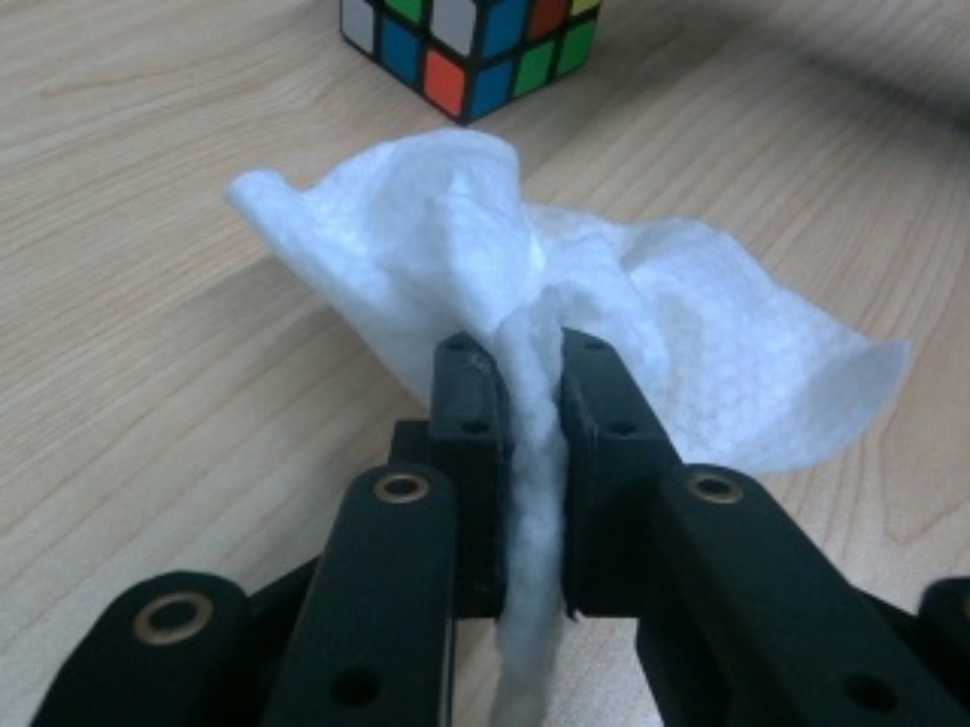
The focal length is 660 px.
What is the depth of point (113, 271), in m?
0.143
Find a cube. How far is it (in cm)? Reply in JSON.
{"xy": [474, 53], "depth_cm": 17.2}
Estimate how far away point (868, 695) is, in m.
0.047
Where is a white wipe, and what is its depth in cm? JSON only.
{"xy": [431, 255], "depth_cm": 9.8}
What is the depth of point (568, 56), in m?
0.203
